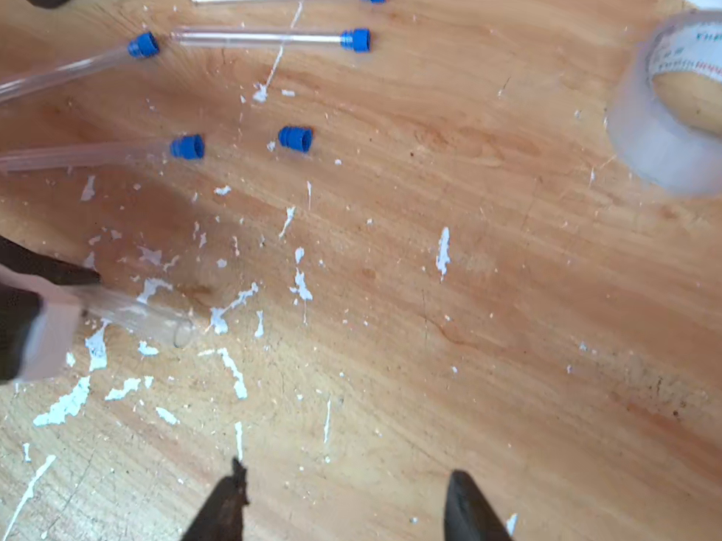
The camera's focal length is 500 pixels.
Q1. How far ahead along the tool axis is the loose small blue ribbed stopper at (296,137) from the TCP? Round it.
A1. 0.26 meters.

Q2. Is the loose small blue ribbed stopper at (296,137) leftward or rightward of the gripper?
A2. Left, that's it.

